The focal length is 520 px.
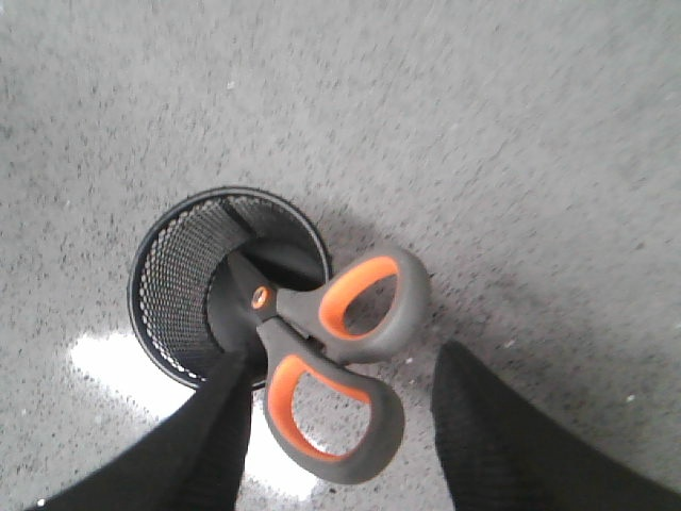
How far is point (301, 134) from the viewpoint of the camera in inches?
13.42

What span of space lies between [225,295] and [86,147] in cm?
14.0

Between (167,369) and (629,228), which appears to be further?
(629,228)

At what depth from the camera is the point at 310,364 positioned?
17.2cm

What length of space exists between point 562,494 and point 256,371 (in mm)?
207

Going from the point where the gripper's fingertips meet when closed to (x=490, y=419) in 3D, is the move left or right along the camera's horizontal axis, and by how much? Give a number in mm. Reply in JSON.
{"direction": "right", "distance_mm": 22}

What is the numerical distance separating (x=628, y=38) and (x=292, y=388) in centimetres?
31.5

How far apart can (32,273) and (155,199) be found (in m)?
0.09

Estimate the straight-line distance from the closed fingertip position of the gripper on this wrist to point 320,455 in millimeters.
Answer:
46

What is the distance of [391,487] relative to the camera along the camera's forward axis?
0.964 ft

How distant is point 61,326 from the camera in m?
0.32

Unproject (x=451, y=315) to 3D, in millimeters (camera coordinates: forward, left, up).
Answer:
(312, -64, -43)

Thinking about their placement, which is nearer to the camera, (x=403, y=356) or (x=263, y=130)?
(x=403, y=356)

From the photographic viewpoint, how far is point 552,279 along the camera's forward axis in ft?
1.03

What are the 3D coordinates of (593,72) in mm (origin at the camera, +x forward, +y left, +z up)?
(339, -160, 110)

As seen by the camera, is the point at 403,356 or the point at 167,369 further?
the point at 403,356

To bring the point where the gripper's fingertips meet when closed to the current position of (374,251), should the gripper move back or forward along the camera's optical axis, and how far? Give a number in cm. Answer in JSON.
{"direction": "forward", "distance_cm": 4.3}

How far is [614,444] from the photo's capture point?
292 millimetres

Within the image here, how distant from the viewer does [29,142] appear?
0.35 metres

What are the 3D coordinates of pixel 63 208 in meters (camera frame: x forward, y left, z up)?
(0.339, 0.181, 0.023)

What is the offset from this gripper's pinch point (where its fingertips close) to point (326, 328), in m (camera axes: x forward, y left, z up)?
(0.050, 0.007, 0.005)

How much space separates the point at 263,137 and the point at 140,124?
0.271 ft

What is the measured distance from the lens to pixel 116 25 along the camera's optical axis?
364 mm

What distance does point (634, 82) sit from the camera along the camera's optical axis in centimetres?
33.6

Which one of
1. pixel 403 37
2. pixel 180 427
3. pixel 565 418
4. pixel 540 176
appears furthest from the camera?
pixel 403 37

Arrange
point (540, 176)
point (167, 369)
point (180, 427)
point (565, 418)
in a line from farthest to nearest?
point (540, 176) > point (565, 418) > point (167, 369) > point (180, 427)

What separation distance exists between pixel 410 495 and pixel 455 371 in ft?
0.74
